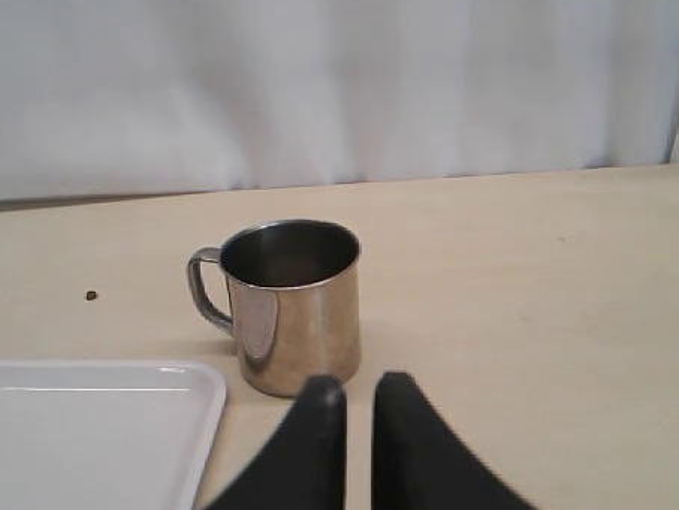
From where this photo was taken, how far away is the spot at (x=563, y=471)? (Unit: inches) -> 14.7 inches
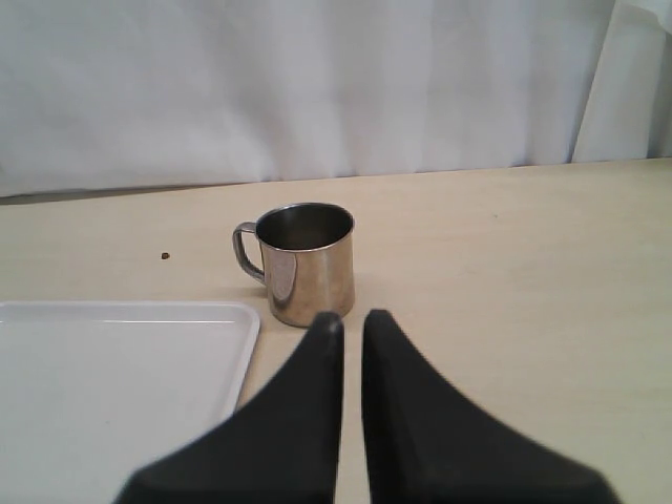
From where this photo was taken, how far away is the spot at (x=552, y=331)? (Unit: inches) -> 16.3 inches
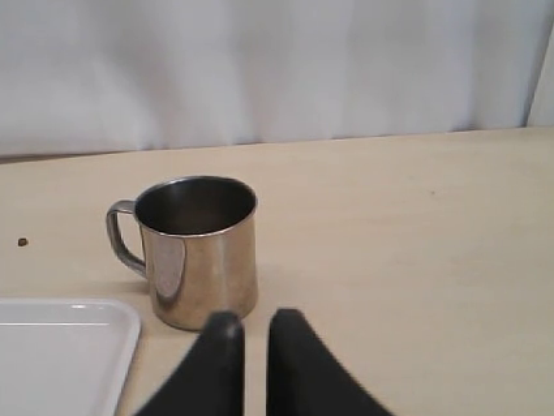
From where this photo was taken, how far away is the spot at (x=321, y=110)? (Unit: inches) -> 27.3 inches
